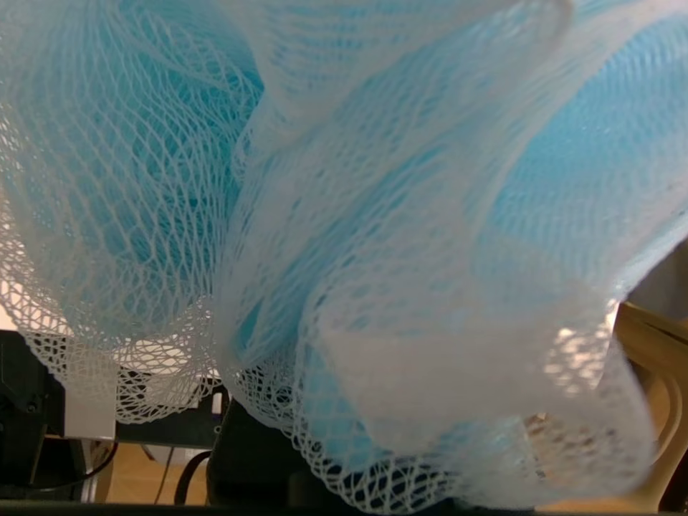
camera to the spot at (655, 327) distance pls
Give it in metres. Tell me briefly. -> The distance between the lens and the spot at (655, 327) is 1.076 meters.
Using depth, how far is the spot at (83, 434) from the spot at (655, 327), in metres? Tell me briefly. -> The distance separating the spot at (83, 434) and the spot at (655, 327) is roughly 1.138 meters.
What's the distance to the spot at (30, 426) from the camera position, in metres? Tell me briefly. -> Relative to the camera, the spot at (30, 426) sits at a depth of 0.462 meters.
